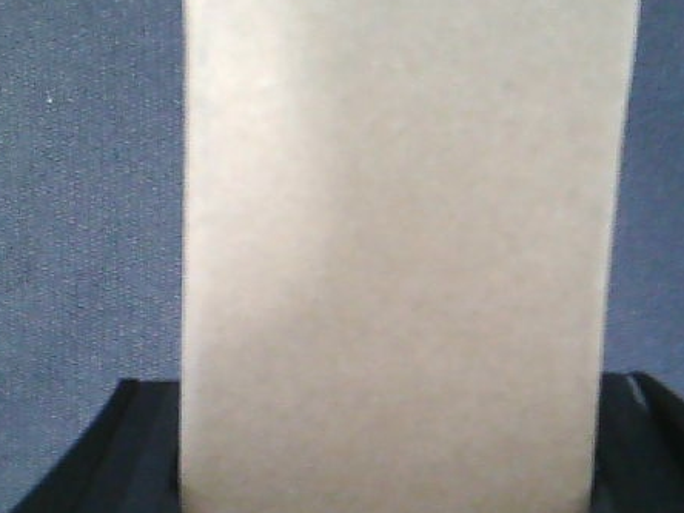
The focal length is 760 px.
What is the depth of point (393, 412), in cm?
8.4
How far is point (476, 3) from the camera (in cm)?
8.0
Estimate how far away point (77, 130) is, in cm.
24.8
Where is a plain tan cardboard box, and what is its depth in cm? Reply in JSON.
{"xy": [410, 45], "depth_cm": 7.9}
